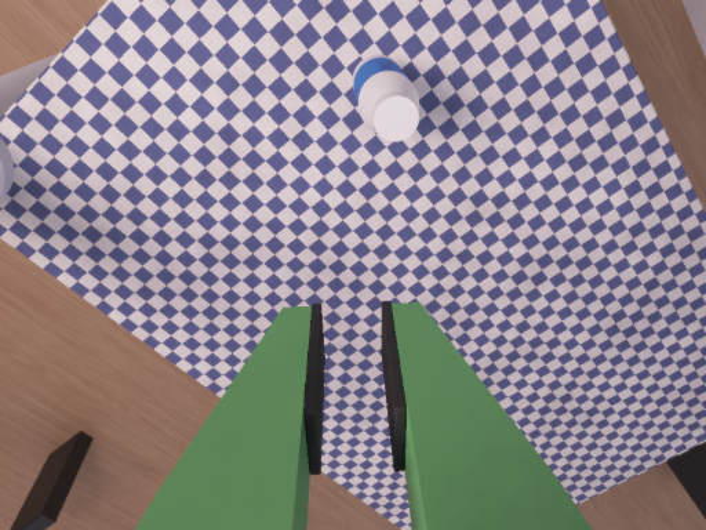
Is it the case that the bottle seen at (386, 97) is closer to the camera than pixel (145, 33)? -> yes
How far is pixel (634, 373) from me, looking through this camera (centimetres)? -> 64.5 centimeters
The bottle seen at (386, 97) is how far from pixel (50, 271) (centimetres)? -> 38.5 centimeters
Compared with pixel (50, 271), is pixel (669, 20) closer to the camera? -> no
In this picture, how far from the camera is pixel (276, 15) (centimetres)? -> 41.6 centimeters
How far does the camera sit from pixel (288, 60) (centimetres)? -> 43.4 centimeters
